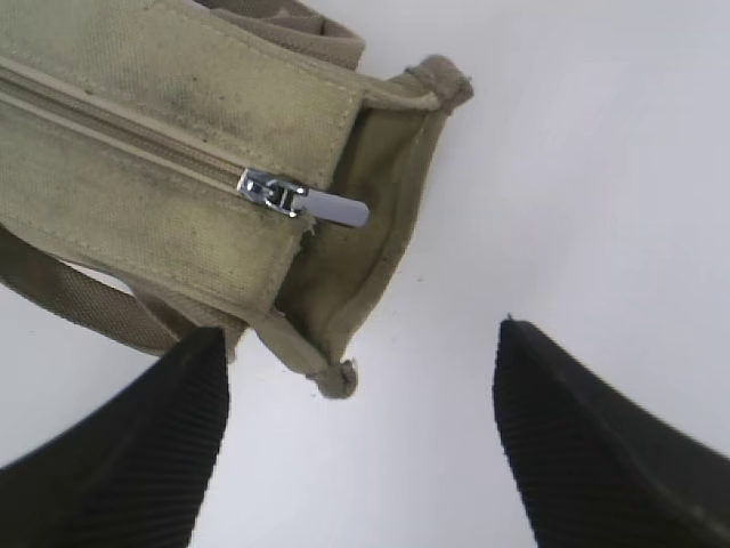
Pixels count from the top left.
Check whether the slider near (273, 191) sits less than 4 cm away from the jaw tips. Return a boolean. -> False
